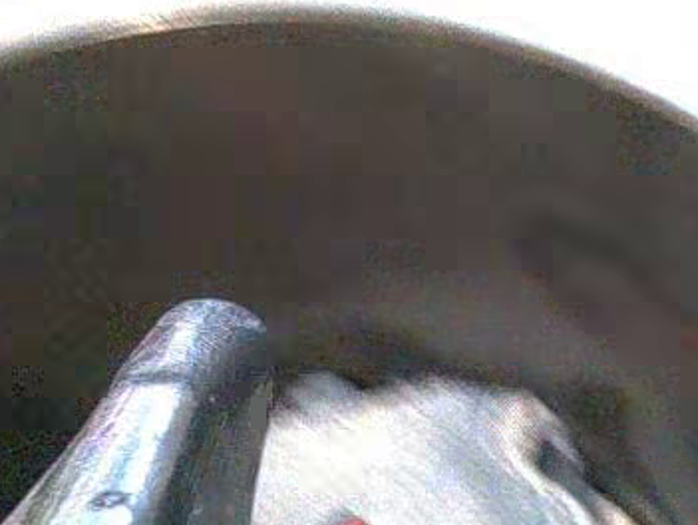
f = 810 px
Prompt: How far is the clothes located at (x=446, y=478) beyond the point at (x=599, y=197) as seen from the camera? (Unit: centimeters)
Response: Approximately 6.9 cm.

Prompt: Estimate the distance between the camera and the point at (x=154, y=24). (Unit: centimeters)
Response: Approximately 19.3 cm.

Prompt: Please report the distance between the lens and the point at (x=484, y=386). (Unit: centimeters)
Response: Approximately 25.9 cm.

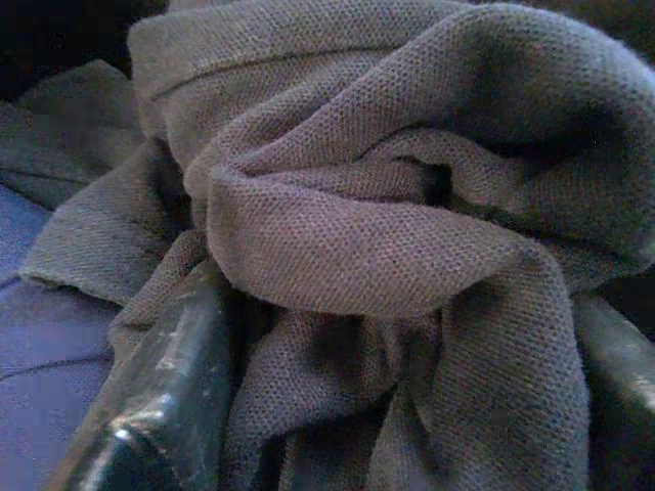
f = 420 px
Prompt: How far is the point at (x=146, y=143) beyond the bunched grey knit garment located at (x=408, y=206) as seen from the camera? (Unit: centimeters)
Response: Approximately 4.3 cm.

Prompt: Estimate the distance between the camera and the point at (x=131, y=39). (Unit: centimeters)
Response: Approximately 8.9 cm.

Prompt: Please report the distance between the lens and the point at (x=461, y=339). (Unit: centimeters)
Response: Approximately 6.5 cm.

